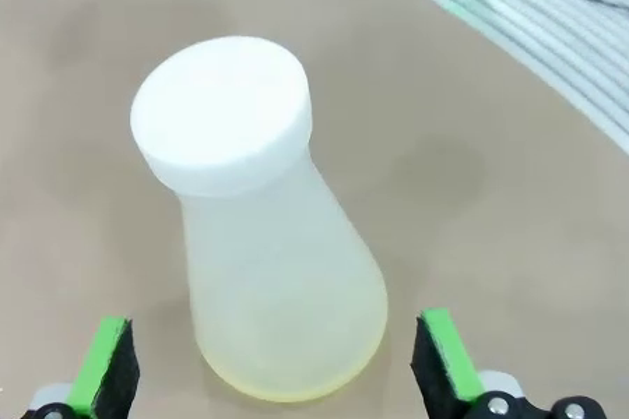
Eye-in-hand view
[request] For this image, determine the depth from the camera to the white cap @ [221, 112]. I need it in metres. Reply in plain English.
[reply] I'd say 0.131 meters.
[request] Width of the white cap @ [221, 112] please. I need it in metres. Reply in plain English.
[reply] Approximately 0.047 meters.
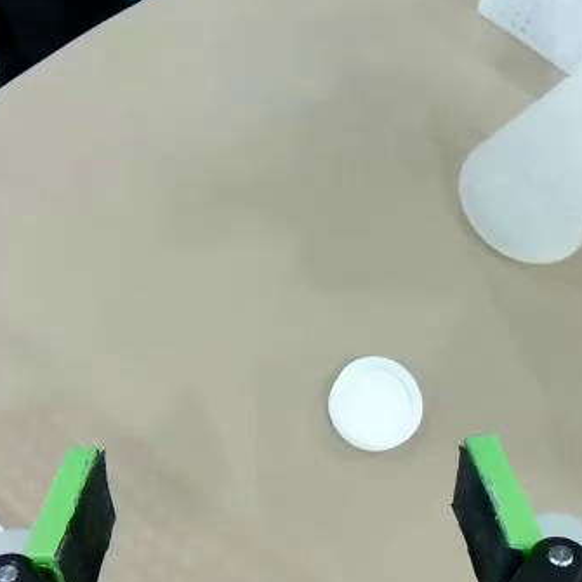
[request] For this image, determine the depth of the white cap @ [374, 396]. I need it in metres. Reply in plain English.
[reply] I'd say 0.351 meters.
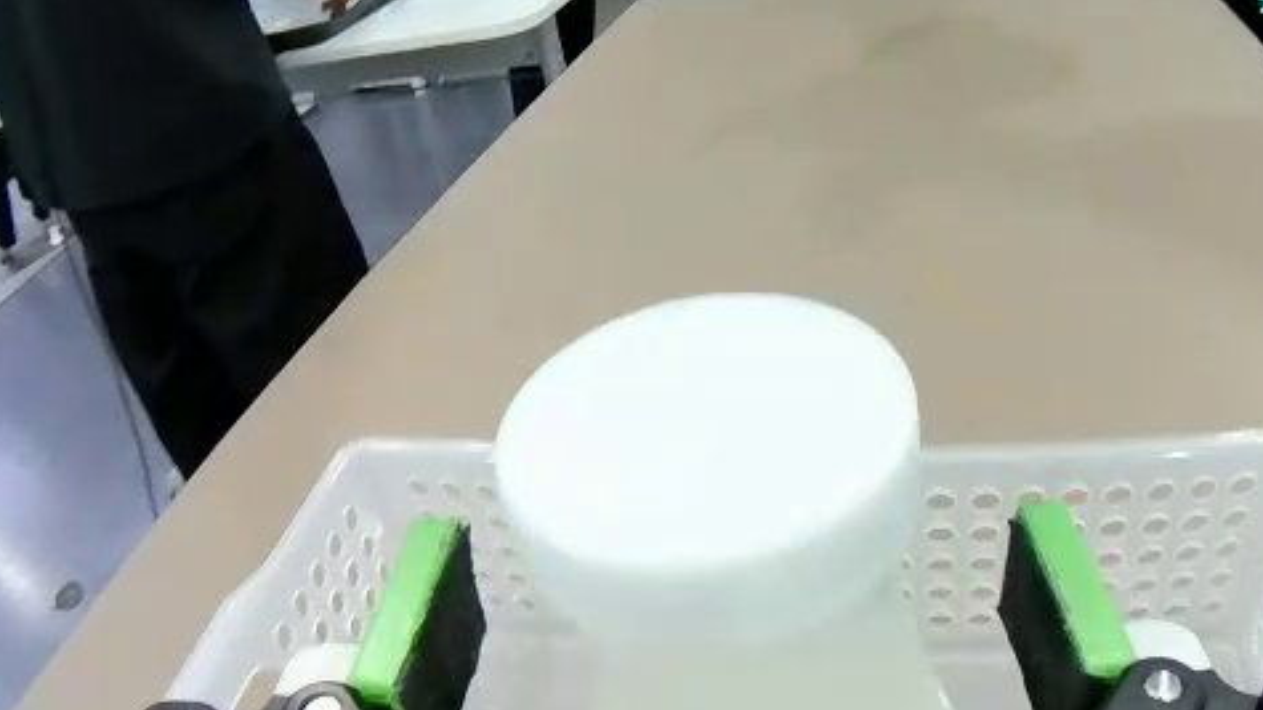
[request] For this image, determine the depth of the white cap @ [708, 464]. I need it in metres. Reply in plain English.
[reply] I'd say 0.109 meters.
